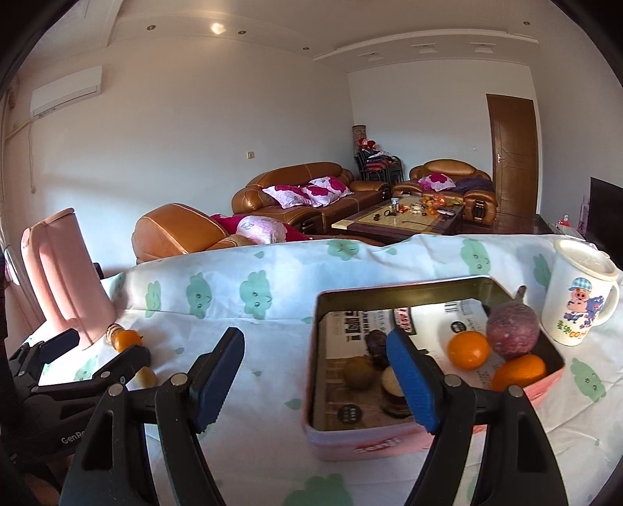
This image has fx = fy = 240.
> Which is closest to the camera between the pink tin at [389, 435] and the point at [344, 82]?
That's the pink tin at [389, 435].
> how far away is the point at [475, 334] from the camera in this shot
It's about 0.16 metres away.
> Which one's nearer, the point at [453, 230] or the point at [180, 215]?
The point at [180, 215].
> What's the depth to the point at [332, 443]?
0.11 metres.
> Taking 1.4 metres as the threshold, is the point at [165, 136] beyond it from the camera?
yes
